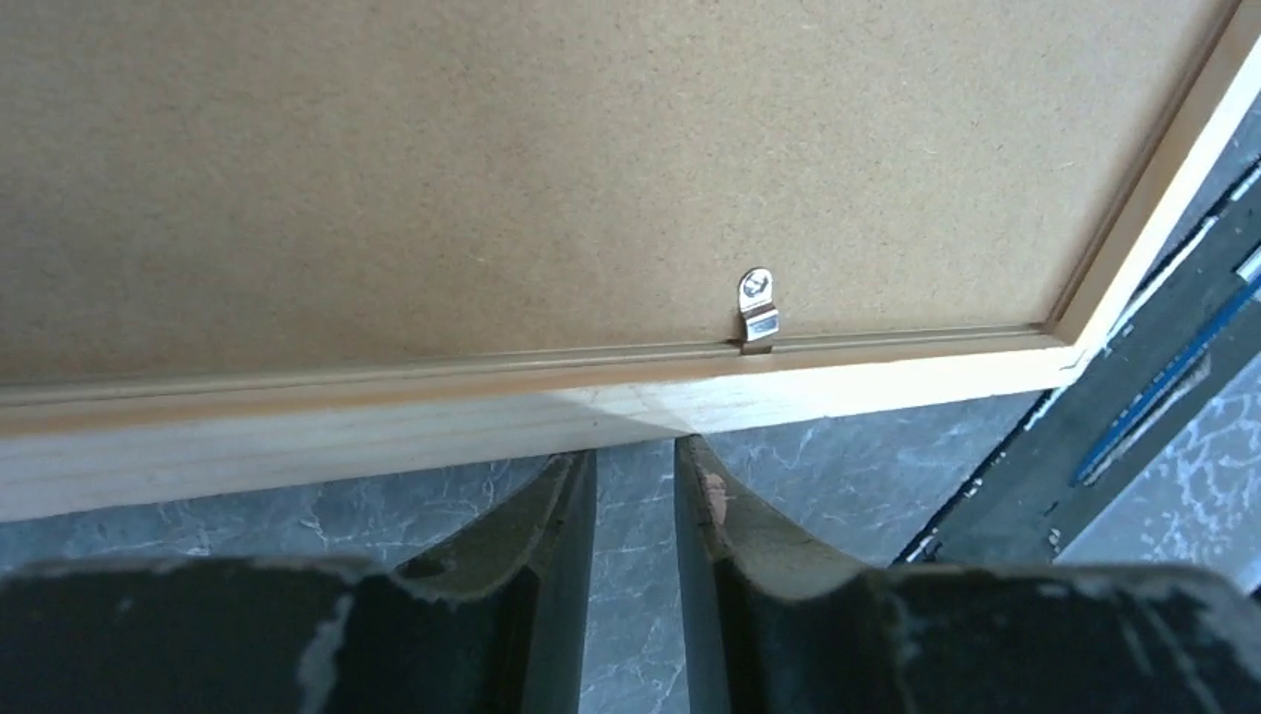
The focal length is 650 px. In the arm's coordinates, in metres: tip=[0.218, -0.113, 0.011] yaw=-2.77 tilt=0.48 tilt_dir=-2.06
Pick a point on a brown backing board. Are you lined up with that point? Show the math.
Brown backing board: at (360, 182)
Where the gripper would land: (632, 439)
Gap right in the image: about -0.045 m
Gap up in the image: about 0.066 m
Image right, in the arm's axes = (cos(yaw), sin(yaw)) = (cos(-2.77), sin(-2.77)) = (-0.932, -0.363)
Image up, in the arm's axes = (-sin(yaw), cos(yaw)) = (0.363, -0.932)
Move = gap right * image right + gap up * image up = -0.045 * (-0.932, -0.363) + 0.066 * (0.363, -0.932) = (0.066, -0.045) m
Target = tip + move = (0.218, -0.113) + (0.066, -0.045) = (0.284, -0.158) m
Distance to move = sqrt(0.066^2 + (-0.045)^2) = 0.080 m
Lined up (within 0.02 m)? 0.080 >= 0.02, so no
